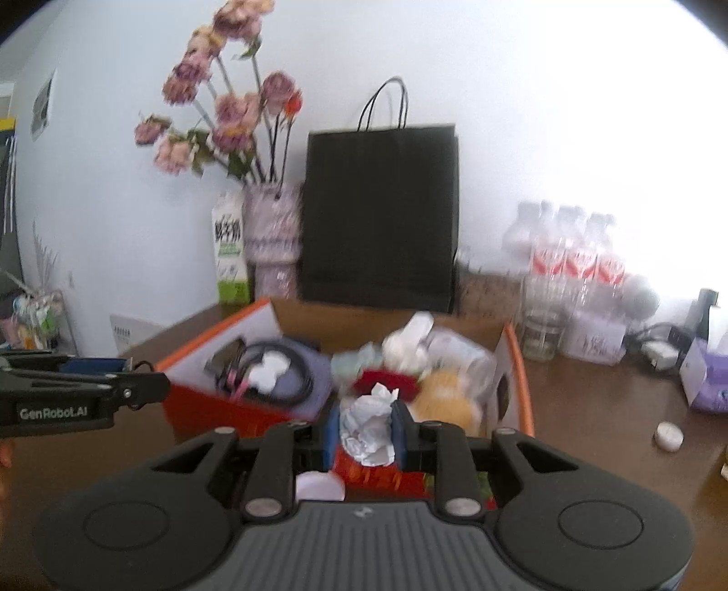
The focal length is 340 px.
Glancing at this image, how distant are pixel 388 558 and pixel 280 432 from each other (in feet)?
0.170

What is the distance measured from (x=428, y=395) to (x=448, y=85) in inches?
21.11

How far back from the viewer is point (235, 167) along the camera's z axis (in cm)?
53.7

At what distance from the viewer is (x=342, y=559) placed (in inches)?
1.68

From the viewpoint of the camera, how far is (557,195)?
1.607 feet

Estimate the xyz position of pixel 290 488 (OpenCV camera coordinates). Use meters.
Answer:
(-0.015, 0.033, 0.062)

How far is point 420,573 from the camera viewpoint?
1.55 inches

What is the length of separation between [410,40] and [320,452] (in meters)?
0.683

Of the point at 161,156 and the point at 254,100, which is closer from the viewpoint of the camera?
the point at 254,100

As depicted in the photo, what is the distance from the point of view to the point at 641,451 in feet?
0.825

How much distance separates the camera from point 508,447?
3.04 inches

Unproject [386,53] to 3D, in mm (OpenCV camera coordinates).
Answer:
(41, -516, 479)

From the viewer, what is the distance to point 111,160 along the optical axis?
79.9 cm

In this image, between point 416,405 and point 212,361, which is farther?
point 212,361

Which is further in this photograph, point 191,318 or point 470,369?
point 191,318

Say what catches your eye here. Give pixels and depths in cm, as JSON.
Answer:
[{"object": "crumpled tissue", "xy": [368, 428], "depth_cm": 13.4}]

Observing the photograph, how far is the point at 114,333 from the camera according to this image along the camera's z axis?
1.094 metres

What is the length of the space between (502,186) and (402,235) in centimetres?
21.2
